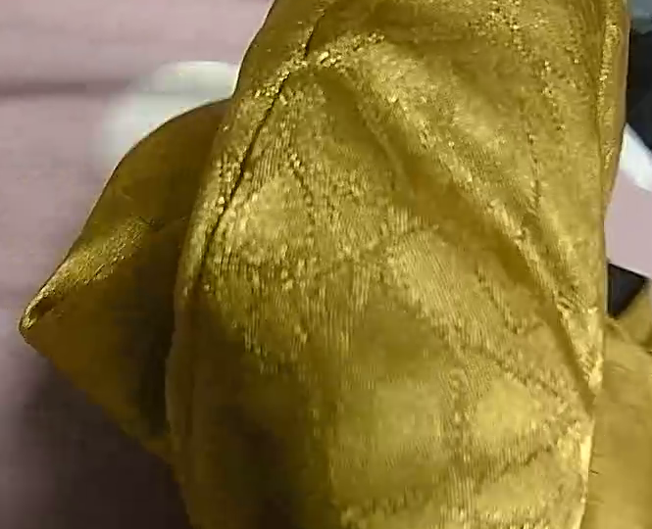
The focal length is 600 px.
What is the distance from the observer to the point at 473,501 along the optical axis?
0.189 ft

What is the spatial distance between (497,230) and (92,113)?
18.8 centimetres

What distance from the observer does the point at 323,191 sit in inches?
2.45

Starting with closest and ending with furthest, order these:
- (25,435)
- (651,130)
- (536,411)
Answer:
(536,411) < (25,435) < (651,130)

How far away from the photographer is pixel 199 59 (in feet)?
0.784

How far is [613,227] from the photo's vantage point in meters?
0.396

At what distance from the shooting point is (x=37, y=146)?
195 millimetres

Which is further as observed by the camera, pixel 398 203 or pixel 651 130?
pixel 651 130

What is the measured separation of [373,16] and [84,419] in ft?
0.556

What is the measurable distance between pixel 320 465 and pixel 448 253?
0.083 feet

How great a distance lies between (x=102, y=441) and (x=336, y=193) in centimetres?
16.6

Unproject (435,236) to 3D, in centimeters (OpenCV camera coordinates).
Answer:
(1.1, -0.3, 6.2)

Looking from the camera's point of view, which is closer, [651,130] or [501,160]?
[501,160]

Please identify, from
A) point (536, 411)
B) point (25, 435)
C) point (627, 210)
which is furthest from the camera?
point (627, 210)

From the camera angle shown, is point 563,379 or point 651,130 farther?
point 651,130

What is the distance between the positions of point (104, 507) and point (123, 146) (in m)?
0.128

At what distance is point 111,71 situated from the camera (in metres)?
0.215

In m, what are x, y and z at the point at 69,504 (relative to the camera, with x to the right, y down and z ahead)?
(-0.090, 0.078, 0.180)

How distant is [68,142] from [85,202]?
0.076ft

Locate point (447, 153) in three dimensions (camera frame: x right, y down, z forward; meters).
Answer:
(0.013, -0.012, 0.064)

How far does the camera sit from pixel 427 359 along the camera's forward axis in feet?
0.194

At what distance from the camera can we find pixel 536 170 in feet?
0.224

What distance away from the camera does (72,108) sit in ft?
0.670
